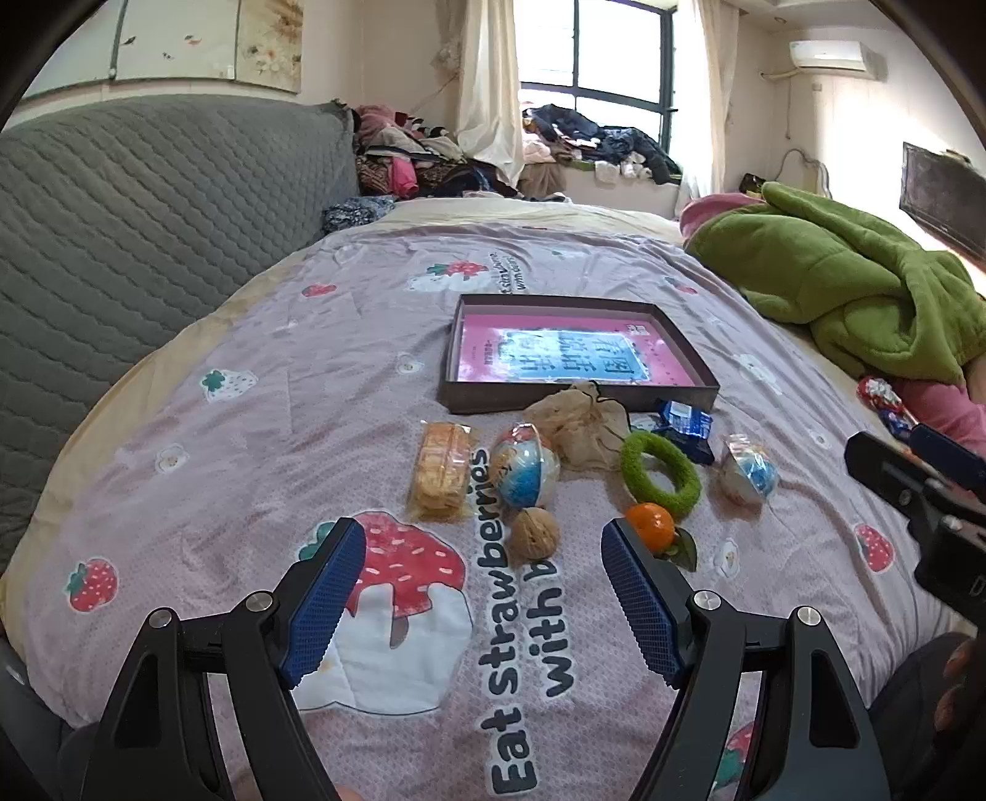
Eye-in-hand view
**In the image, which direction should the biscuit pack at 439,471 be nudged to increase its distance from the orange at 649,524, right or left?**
left

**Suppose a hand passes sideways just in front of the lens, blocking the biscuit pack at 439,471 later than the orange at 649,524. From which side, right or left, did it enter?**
right

